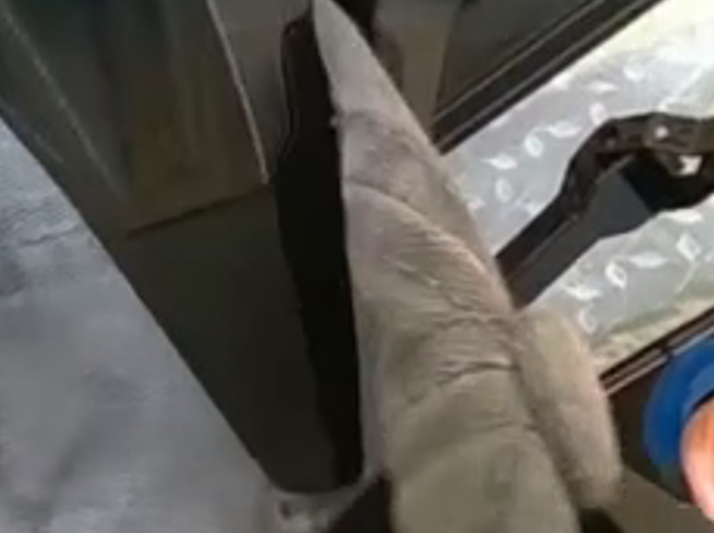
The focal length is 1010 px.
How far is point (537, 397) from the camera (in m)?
0.09
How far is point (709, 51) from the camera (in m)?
2.37
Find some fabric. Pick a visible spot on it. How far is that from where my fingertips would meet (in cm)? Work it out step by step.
Where the fingertips would meet: pixel (527, 506), depth ≈ 11.0 cm
Fabric: pixel (494, 431), depth ≈ 8.8 cm
Ahead = object depth - fingertip depth = 8.8 - 11.0 = -2.2 cm
Right of the fingertips ≈ -0.5 cm
Down from the fingertips ≈ -1.0 cm
Distance = √(ahead² + right² + down²) = √((-2.2)² + (-0.5)² + (-1.0)²) = 2.5 cm
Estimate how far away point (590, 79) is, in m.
2.47
